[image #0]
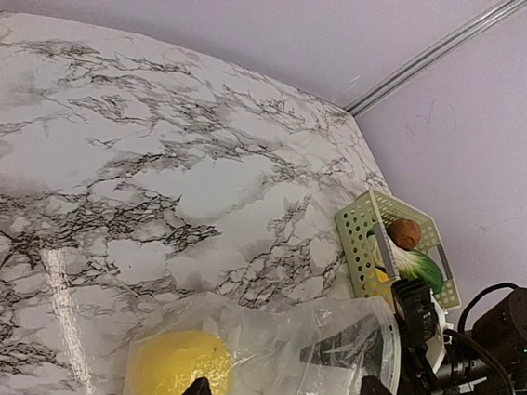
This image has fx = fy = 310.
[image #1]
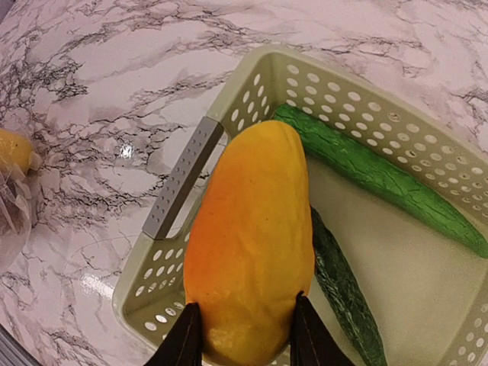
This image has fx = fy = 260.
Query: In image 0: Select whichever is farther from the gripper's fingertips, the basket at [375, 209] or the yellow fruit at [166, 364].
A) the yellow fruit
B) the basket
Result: B)
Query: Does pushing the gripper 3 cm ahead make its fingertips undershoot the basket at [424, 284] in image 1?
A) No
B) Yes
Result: B)
